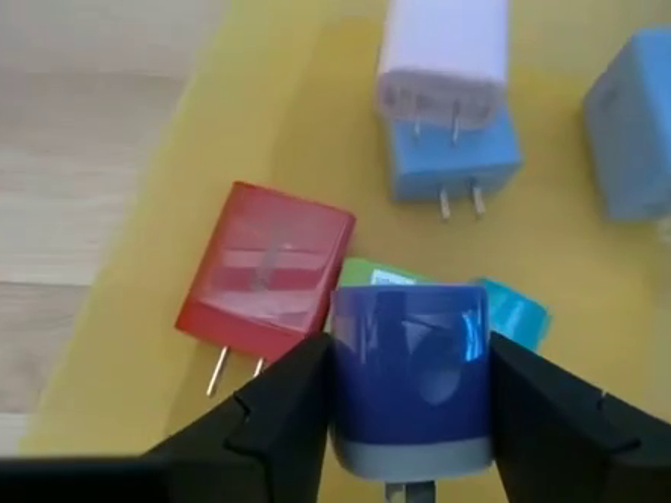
Would nudging the white adapter @ <444, 53> rightward in the camera's view give it more room from the red plug adapter @ <267, 281>?

yes

Which way, right or left, would the blue plug adapter @ <409, 368> travel in the picture if someone kicked it straight away from the red plug adapter @ <267, 281>?

right

If this were one lens of a stereo pair, which would show the smaller disparity between left and right images: the blue plug adapter @ <409, 368> or the white adapter @ <444, 53>?

the white adapter

